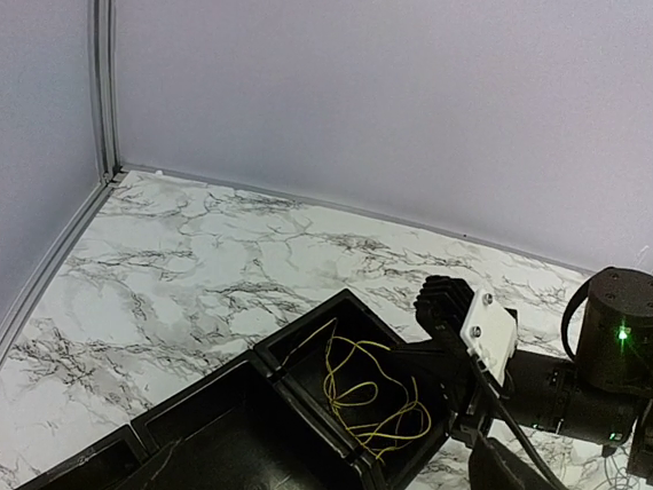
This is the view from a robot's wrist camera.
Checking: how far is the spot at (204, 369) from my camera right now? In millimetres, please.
371
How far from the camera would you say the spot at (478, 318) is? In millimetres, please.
222
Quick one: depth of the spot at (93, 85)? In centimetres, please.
49.0
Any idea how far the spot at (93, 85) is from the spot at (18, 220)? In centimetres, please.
23.8
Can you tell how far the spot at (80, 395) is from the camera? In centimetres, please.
31.0
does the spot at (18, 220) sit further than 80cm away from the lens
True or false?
false
